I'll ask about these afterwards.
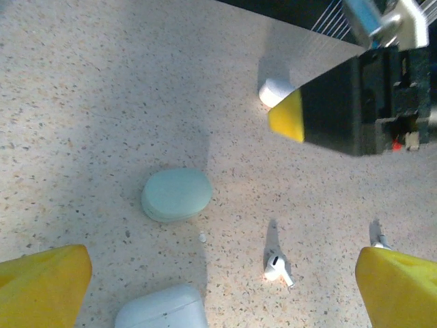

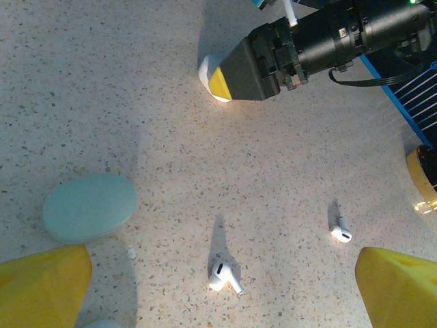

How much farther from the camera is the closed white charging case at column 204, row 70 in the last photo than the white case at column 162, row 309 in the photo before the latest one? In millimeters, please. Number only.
139
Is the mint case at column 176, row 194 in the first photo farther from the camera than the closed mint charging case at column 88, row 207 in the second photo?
Yep
